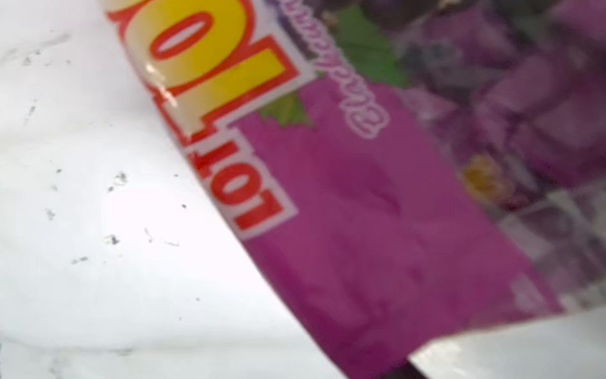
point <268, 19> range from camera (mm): 78
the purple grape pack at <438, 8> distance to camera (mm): 77
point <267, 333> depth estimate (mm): 162
